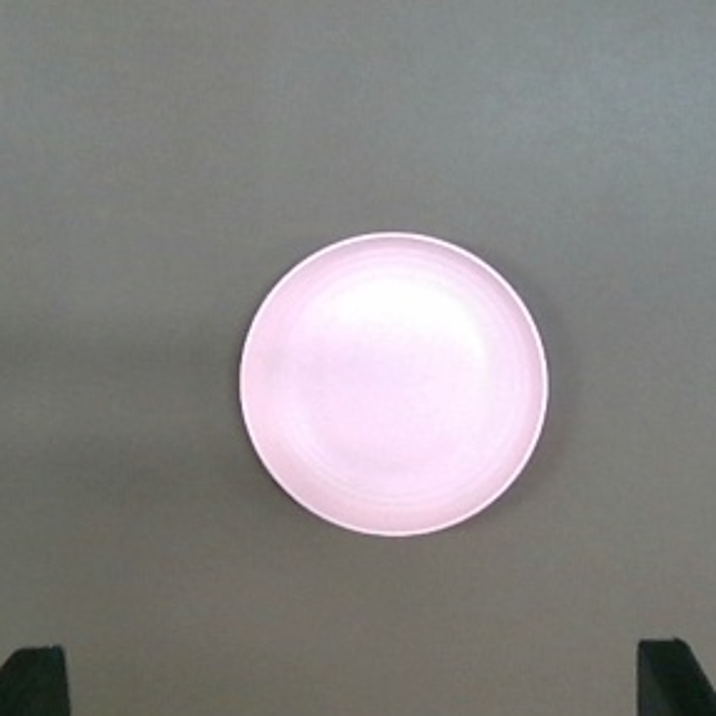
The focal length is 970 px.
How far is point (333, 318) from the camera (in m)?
0.627
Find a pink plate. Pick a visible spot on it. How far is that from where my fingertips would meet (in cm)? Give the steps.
Where the fingertips would meet: at (354, 659), depth ≈ 16.4 cm
Pink plate: at (395, 380), depth ≈ 63.1 cm
Ahead = object depth - fingertip depth = 63.1 - 16.4 = 46.7 cm
Right of the fingertips ≈ -0.4 cm
Down from the fingertips ≈ -1.3 cm
Total distance = sqrt(ahead^2 + right^2 + down^2) = sqrt(46.7^2 + (-0.4)^2 + (-1.3)^2) = 46.7 cm
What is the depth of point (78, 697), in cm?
67.1
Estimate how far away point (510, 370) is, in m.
0.620
